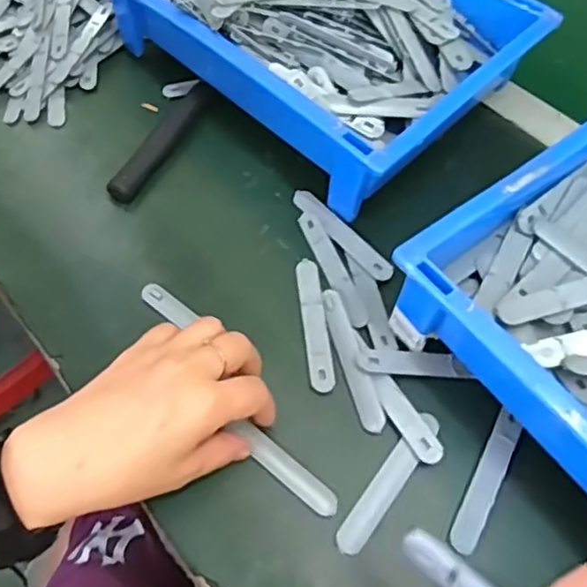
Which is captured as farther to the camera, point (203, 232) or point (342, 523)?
point (203, 232)

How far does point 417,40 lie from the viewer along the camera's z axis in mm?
476

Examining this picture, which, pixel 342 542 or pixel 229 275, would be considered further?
pixel 229 275

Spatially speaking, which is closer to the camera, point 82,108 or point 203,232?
point 203,232

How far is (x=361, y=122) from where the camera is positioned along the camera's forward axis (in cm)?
45.1

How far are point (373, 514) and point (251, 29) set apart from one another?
33.7cm

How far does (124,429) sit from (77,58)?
14.25 inches

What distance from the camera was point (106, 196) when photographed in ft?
1.575

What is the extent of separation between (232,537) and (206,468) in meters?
0.053

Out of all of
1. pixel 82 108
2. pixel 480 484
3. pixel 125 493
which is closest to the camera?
pixel 125 493

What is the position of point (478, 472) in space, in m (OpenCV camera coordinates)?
(0.103, 0.100, 0.412)

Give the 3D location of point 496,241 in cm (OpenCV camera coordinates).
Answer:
(12.7, -3.6, 43.3)

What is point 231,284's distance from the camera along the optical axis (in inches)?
17.81

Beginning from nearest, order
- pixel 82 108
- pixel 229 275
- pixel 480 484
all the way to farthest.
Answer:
1. pixel 480 484
2. pixel 229 275
3. pixel 82 108

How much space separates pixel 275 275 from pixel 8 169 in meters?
0.241

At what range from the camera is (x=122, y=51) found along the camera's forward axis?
554 millimetres

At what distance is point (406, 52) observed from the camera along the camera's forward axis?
47.3cm

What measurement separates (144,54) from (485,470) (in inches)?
16.99

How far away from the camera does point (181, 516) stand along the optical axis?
0.381 metres

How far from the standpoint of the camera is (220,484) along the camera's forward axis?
39.2 centimetres

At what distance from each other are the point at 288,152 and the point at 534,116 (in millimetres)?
206

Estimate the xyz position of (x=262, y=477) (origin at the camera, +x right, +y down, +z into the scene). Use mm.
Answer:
(-21, 106, 396)

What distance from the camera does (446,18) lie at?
19.09 inches
